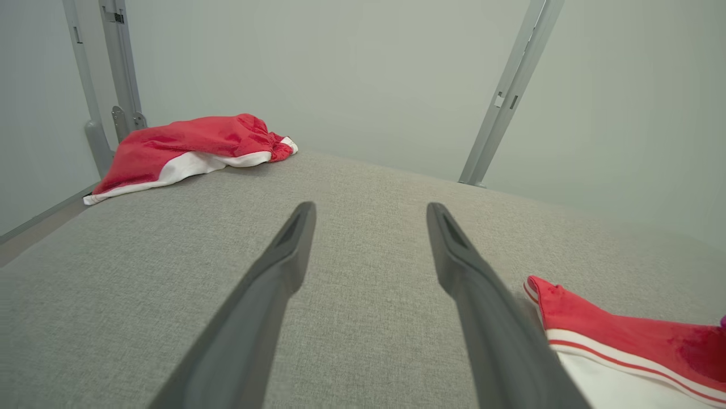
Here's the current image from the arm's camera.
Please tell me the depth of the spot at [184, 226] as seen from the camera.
It's about 268 millimeters away.

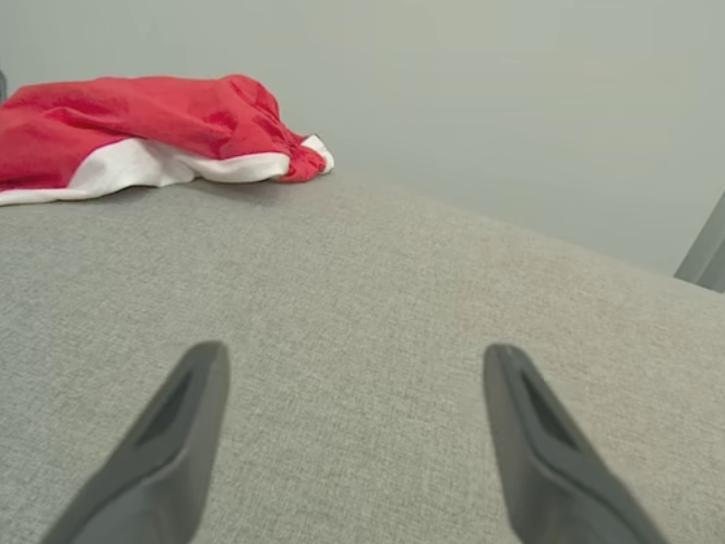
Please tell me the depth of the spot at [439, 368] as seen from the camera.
It's about 302 millimeters away.

